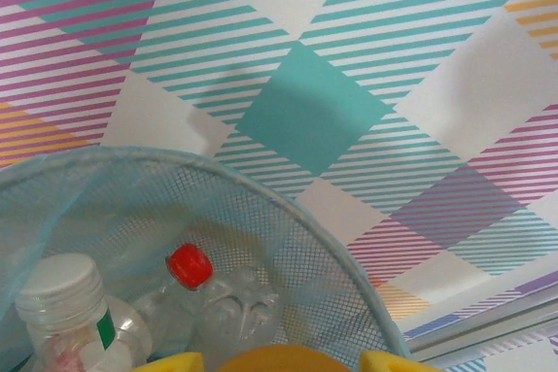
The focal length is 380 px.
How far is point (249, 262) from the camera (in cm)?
29.3
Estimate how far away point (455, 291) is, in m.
0.479
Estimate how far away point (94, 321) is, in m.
0.205
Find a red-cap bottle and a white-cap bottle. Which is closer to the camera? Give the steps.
Red-cap bottle: at (190, 266), depth ≈ 26.6 cm
White-cap bottle: at (65, 315), depth ≈ 19.3 cm
Comparison: 19.3 < 26.6
Closer to the camera: white-cap bottle
